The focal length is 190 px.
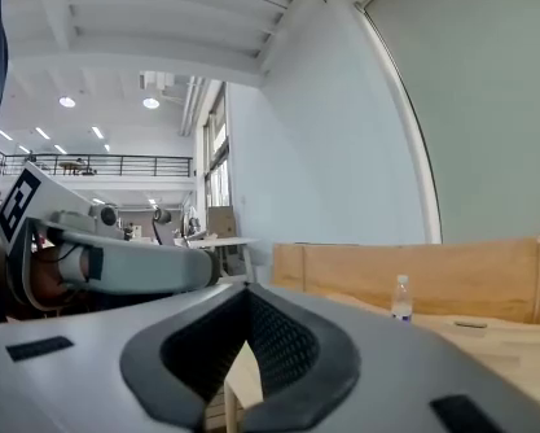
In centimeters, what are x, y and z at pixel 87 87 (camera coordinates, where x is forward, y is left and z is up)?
(415.9, 626.1, 428.4)

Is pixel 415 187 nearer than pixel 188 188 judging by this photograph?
Yes

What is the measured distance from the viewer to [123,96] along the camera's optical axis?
5106 millimetres

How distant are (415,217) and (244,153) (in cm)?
222.7

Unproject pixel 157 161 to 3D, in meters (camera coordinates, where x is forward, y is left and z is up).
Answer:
(6.768, 4.446, 2.108)

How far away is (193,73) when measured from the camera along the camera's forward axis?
1.600m

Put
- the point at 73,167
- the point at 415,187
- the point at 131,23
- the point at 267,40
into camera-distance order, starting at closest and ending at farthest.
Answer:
1. the point at 415,187
2. the point at 131,23
3. the point at 267,40
4. the point at 73,167

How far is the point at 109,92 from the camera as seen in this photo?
4762 millimetres

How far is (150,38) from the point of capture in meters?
1.239

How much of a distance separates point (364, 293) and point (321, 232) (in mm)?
498

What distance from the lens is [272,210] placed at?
194.4 centimetres

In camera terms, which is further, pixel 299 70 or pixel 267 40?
pixel 267 40

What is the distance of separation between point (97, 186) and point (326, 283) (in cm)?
818.1

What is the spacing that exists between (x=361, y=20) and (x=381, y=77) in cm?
60.1

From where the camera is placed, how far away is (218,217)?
2.726 meters

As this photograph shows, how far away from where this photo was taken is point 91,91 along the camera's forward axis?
14.368ft

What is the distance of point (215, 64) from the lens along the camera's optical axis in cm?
157.5

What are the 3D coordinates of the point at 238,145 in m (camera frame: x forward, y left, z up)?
(2.737, 0.453, 1.042)

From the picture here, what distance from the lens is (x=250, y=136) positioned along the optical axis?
2354 mm

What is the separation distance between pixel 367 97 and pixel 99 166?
8978 mm

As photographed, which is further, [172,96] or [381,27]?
[172,96]

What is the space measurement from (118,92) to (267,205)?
24.239 feet

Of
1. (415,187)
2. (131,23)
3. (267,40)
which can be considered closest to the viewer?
(415,187)
